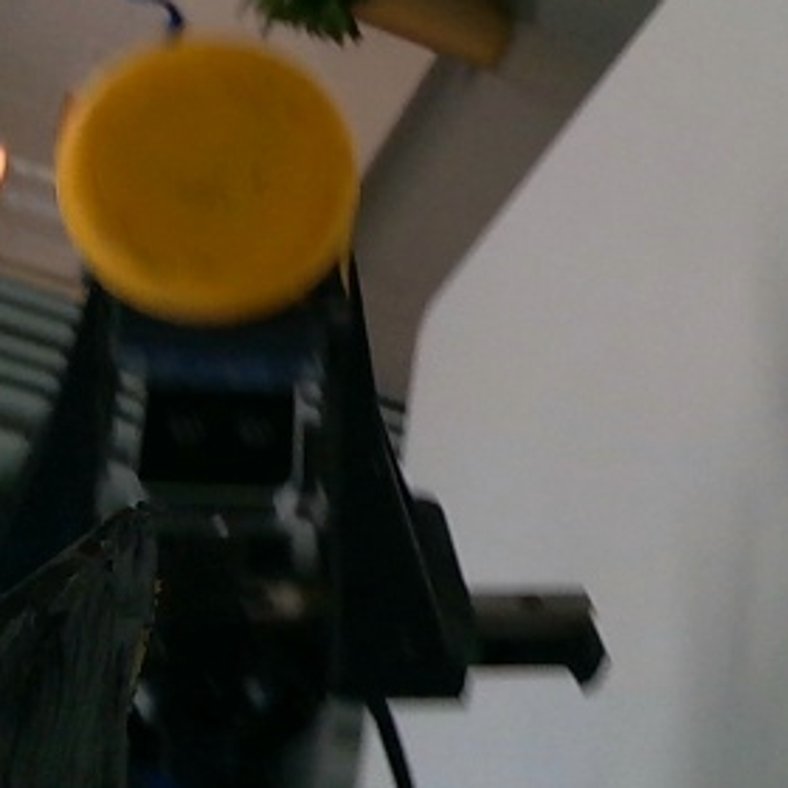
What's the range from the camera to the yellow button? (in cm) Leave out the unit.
13.3
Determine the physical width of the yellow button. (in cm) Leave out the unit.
3.5
